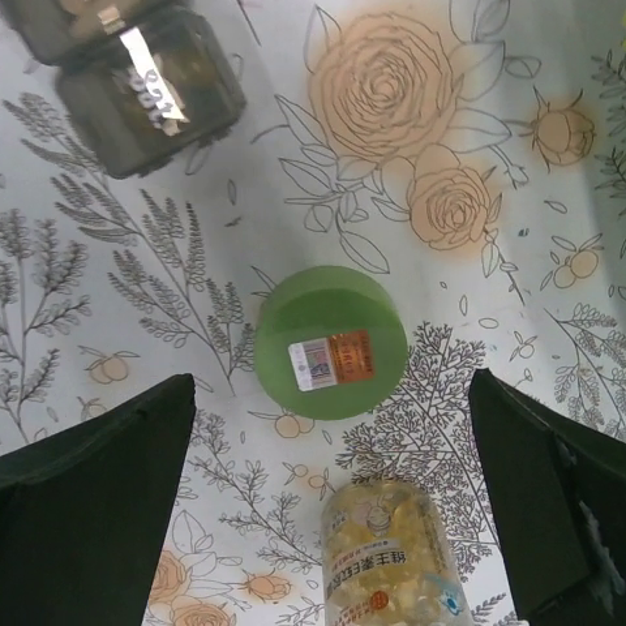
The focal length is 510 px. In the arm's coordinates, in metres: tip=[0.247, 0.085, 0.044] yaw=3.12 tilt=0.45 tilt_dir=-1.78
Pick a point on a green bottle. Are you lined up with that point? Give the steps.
Green bottle: pixel (331, 351)
Spot straight below the gripper: (328, 359)
Offset right in the picture ≈ 0.001 m
Offset up in the picture ≈ 0.003 m
Picture right, in the arm's axes = (cos(yaw), sin(yaw)) = (cos(3.12), sin(3.12)) = (-1.000, 0.022)
Picture up, in the arm's axes = (-sin(yaw), cos(yaw)) = (-0.022, -1.000)
Move = offset right × picture right + offset up × picture up = 0.001 × (-1.000, 0.022) + 0.003 × (-0.022, -1.000) = (-0.001, -0.003) m
New position = tip + move = (0.247, 0.085) + (-0.001, -0.003) = (0.246, 0.082) m
Length of the move = √((-0.001)² + (-0.003)²) = 0.003 m
Lined up (within 0.02 m)? 0.003 < 0.02, so yes
